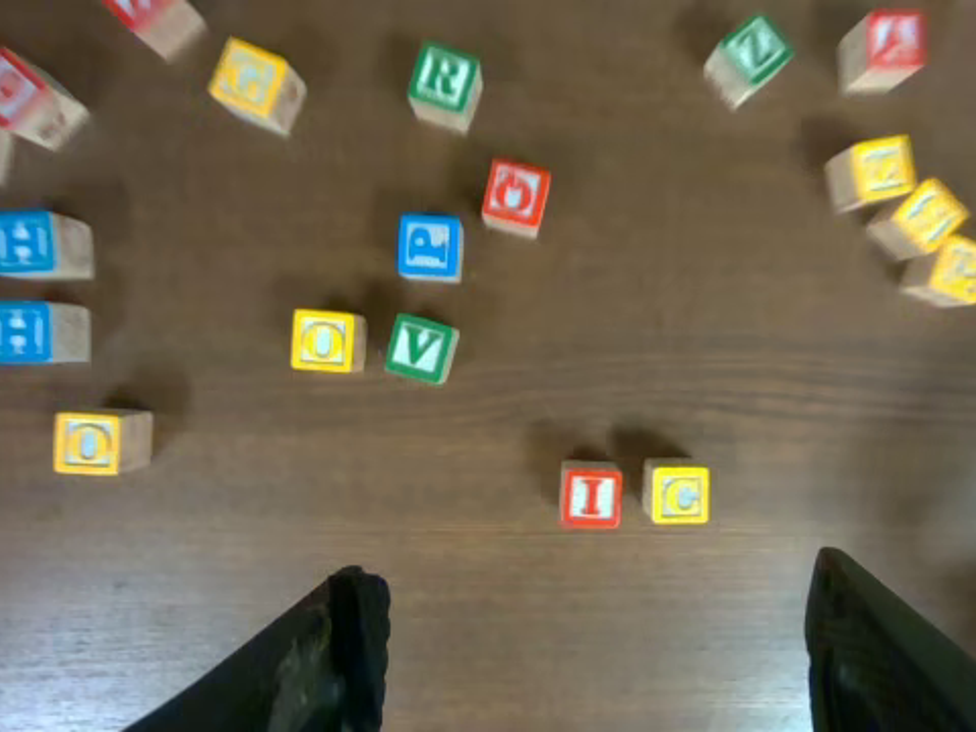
### The wooden block at (100, 436) sits on which side of the fingers, left or right? Use a full sentence.
The wooden block at (100, 436) lies to the gripper's left.

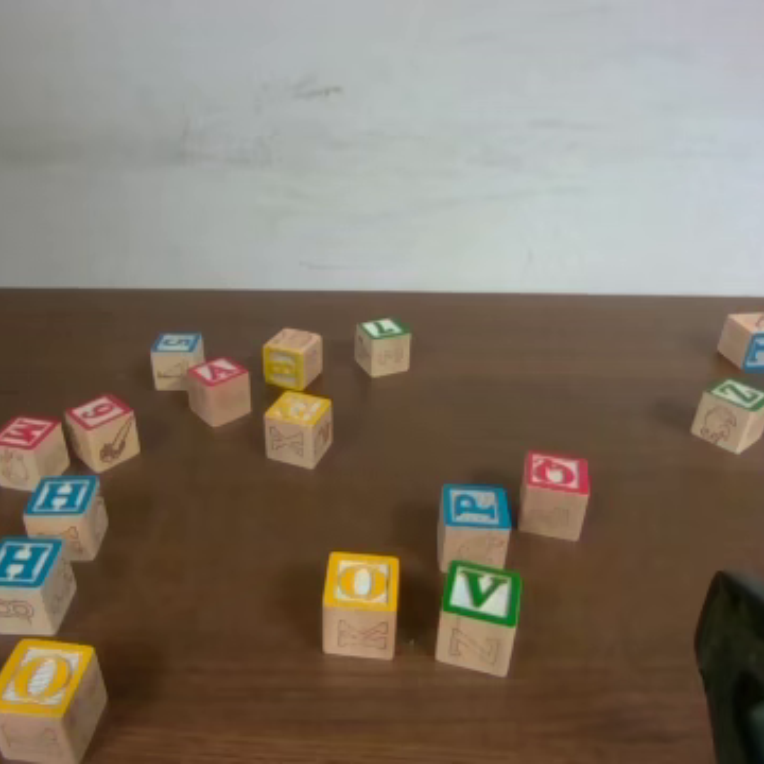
### The block at (361, 576) sits on which side of the fingers, left or right? Use a full sentence.
The block at (361, 576) lies to the gripper's right.

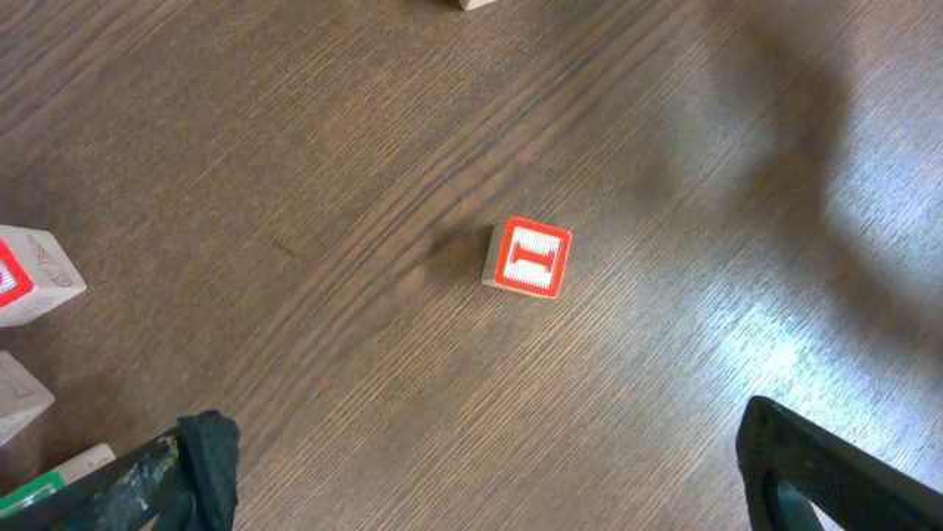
### The wooden block at (27, 398) sits on which side of the fingers, left or right? Use a full sentence.
The wooden block at (27, 398) lies to the gripper's left.

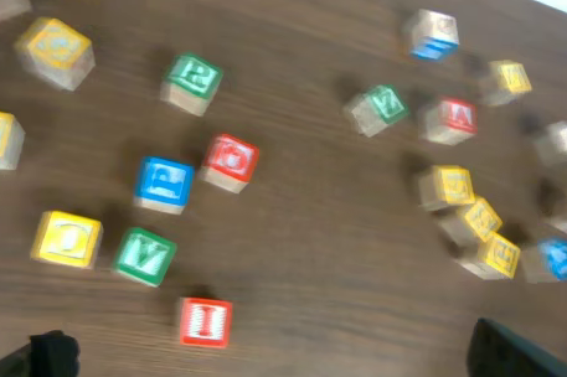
### The yellow-faced cube at (446, 182) sits on which side of the fingers, left or right? Use a full sentence.
The yellow-faced cube at (446, 182) lies to the gripper's right.

